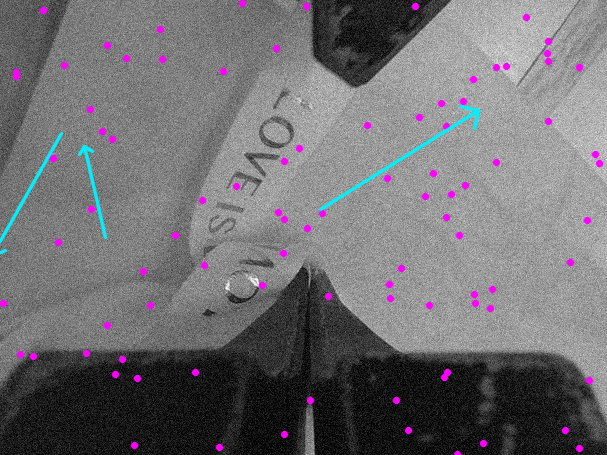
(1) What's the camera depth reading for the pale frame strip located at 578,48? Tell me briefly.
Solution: About 20.6 cm from the camera.
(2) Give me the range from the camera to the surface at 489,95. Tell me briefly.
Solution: About 20.5 cm from the camera.
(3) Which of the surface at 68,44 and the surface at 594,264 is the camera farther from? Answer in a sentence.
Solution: That's the surface at 594,264.
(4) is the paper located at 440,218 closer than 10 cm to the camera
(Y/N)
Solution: N.
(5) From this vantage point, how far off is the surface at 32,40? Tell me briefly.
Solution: Maybe 17.6 cm.
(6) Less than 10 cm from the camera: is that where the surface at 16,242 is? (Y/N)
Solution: N.
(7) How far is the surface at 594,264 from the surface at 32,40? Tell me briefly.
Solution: About 30.7 cm, straight-line.
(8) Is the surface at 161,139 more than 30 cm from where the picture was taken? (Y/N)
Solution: N.
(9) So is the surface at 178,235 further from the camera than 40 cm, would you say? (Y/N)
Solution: N.
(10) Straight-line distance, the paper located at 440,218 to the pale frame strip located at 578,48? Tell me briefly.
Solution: About 11.4 cm apart.
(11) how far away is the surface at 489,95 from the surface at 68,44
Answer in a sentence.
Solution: It's about 19.9 cm.
